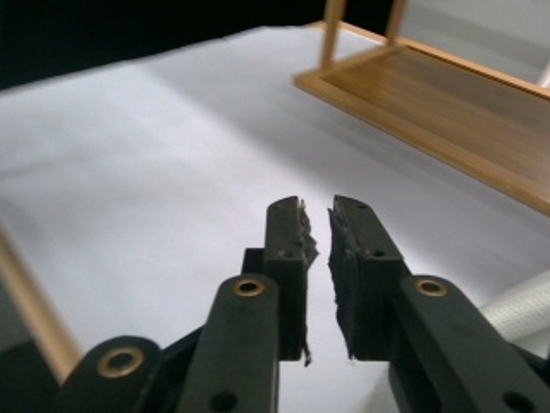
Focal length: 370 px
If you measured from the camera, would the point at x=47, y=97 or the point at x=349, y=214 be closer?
The point at x=349, y=214, by the look of it.
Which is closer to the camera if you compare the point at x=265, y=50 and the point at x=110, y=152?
The closer one is the point at x=110, y=152.
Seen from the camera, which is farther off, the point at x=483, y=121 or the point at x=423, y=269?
The more distant is the point at x=483, y=121.
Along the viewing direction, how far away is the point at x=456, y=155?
Depth: 31.7 cm.
